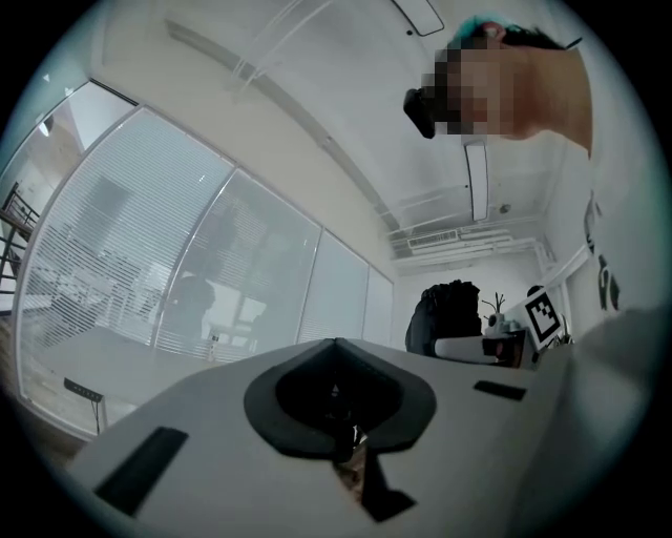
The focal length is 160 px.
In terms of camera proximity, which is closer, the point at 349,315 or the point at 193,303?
the point at 193,303

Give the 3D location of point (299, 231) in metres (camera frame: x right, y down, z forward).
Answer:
(-0.381, -0.375, 1.601)

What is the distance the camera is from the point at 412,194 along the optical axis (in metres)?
2.43

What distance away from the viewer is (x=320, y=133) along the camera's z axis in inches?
71.76

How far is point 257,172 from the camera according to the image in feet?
4.18

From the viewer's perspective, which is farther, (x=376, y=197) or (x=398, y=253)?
(x=398, y=253)

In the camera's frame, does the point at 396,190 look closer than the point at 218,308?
No

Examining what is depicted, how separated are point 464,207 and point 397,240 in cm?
160.4

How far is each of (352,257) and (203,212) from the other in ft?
5.93

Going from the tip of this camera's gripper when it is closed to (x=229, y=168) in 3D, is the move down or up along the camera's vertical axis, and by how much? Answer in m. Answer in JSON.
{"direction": "up", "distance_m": 0.900}

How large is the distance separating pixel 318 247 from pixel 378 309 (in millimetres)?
1607

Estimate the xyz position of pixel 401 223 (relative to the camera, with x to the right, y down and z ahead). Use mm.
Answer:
(1365, -930, 3112)

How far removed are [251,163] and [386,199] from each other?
87.63 inches

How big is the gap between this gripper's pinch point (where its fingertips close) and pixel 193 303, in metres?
1.18

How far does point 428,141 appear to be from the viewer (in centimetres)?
154.3

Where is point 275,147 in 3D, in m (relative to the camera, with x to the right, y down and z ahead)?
(-0.673, -1.332, 1.444)

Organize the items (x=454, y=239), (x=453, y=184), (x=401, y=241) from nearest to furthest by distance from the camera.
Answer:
(x=453, y=184)
(x=454, y=239)
(x=401, y=241)

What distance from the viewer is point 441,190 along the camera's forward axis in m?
2.19

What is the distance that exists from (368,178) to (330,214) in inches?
39.20

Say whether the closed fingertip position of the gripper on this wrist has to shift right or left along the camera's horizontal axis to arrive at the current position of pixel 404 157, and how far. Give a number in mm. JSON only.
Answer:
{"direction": "right", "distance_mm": 949}

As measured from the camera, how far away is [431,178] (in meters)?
2.04

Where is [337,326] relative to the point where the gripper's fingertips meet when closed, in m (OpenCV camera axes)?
(0.006, 0.638, 1.686)

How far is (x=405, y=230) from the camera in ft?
10.60

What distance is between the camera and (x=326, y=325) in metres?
1.67

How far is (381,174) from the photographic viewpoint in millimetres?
2211

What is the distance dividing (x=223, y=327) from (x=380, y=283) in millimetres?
2525

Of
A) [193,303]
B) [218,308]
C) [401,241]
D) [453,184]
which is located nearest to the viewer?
[193,303]
